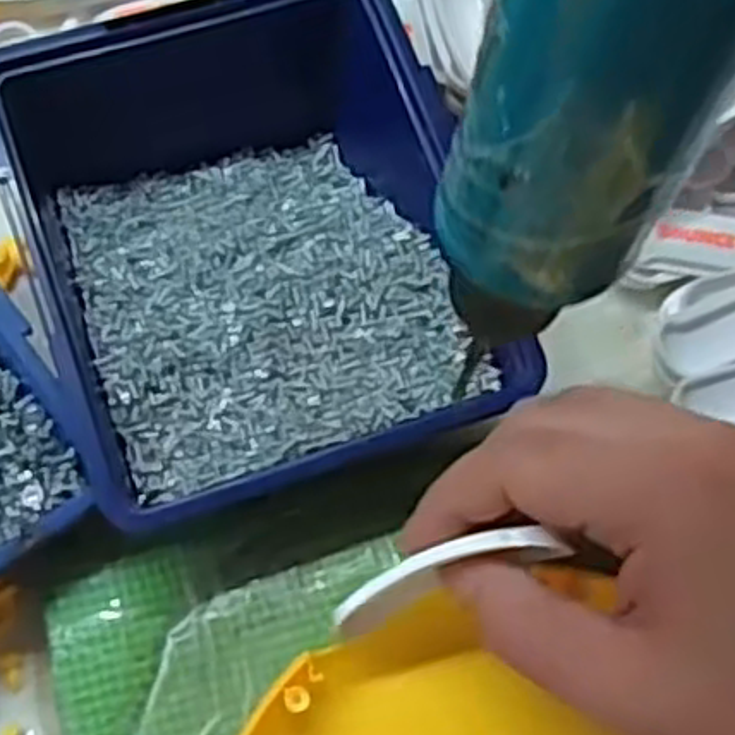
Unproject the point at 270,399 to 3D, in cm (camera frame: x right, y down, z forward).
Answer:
(-3.1, 1.0, 33.6)

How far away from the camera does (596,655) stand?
27.8 centimetres

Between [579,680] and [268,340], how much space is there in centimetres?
13.8

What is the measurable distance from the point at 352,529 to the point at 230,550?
40 mm

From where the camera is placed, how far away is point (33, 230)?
0.324 meters

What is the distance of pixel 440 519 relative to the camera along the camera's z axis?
0.296 metres

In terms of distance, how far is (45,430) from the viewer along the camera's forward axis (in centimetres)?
32.5

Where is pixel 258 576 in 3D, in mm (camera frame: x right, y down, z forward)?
(-36, 67, 341)

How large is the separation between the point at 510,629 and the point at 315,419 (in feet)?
0.289

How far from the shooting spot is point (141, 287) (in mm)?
350

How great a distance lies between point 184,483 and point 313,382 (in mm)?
52

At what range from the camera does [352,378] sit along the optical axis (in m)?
0.342

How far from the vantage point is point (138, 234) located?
374 mm

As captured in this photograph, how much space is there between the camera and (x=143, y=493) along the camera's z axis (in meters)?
0.318

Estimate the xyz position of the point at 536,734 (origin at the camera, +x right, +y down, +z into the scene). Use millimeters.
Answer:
(48, 107, 320)

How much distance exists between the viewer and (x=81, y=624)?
323 mm

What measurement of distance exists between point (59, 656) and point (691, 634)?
0.180 meters

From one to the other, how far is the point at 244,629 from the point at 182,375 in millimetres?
82
